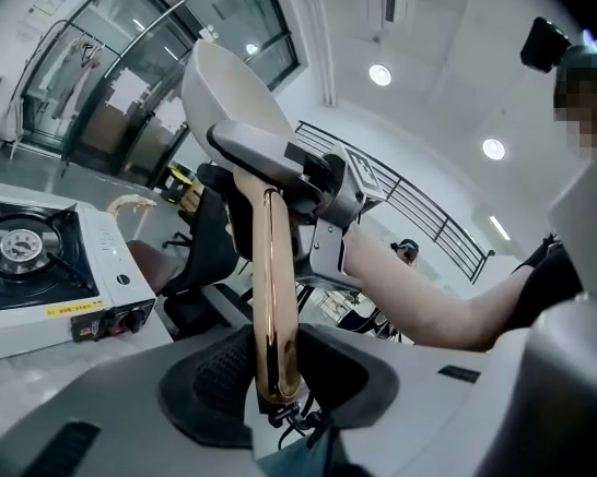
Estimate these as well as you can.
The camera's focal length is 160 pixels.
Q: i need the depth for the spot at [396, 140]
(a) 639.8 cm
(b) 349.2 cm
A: b
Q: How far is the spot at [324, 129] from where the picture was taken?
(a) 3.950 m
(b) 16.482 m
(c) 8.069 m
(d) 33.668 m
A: a
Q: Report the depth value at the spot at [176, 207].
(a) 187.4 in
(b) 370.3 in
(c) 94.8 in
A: c
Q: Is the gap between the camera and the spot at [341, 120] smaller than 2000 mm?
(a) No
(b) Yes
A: a
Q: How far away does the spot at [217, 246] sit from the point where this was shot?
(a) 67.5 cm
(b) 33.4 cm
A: a
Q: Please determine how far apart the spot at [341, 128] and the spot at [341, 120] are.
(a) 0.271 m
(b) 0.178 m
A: a
